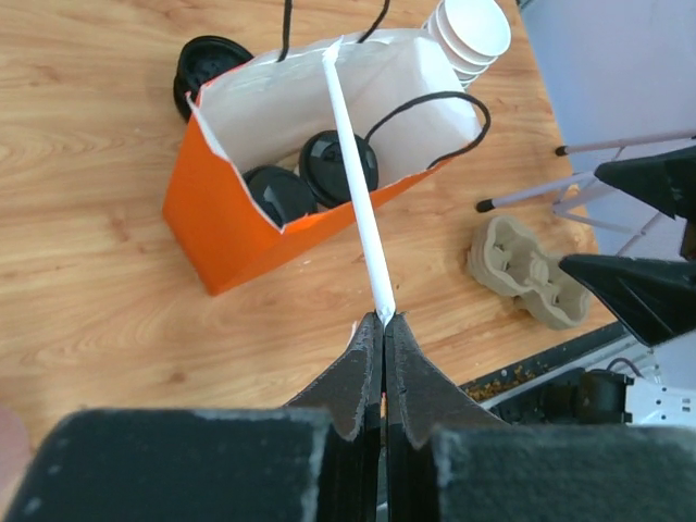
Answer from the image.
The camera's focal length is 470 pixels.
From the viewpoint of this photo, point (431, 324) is 653 mm away.
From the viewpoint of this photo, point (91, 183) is 519 mm away.
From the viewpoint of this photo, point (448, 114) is 420 mm away.
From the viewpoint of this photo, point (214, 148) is 307 mm away.
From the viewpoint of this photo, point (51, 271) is 483 mm away.
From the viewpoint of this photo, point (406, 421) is 70 mm away.
